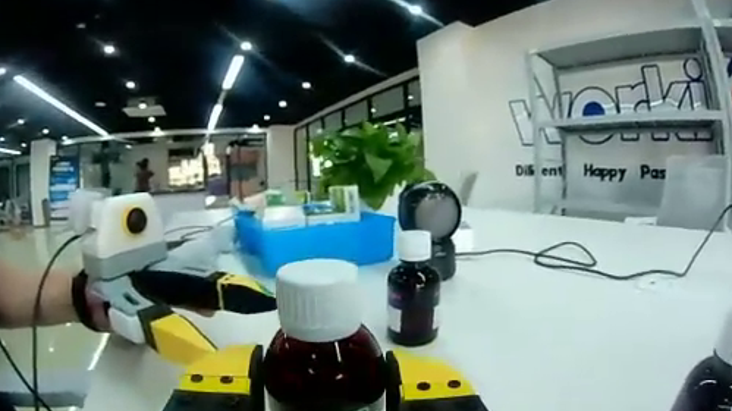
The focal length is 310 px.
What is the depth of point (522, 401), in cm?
14.8
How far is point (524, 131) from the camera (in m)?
2.46
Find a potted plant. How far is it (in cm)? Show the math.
Location: (373, 156)
Edge pixels: (363, 123), (383, 205)
Apparent size = √((383 - 363)² + (205 - 123)²) = 84 px
Real size ≈ 22.8 cm
Depth = focal length × real size / apparent size = 310 × 22.8 / 84 = 84.1 cm
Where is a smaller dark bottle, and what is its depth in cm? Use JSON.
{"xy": [412, 279], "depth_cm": 24.8}
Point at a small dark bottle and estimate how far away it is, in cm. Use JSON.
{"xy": [324, 364], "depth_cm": 8.9}
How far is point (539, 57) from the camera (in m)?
2.02
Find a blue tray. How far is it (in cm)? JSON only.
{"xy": [363, 242], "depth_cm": 51.2}
